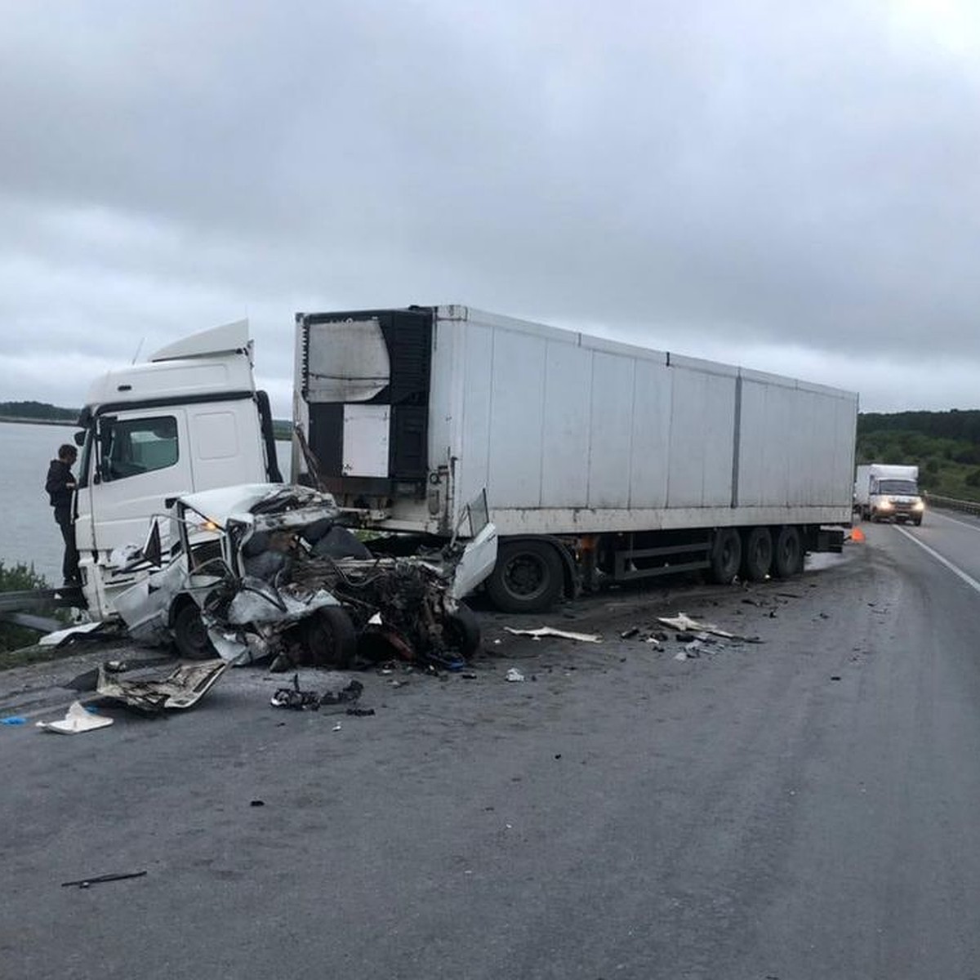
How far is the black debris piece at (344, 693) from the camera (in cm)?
825.0
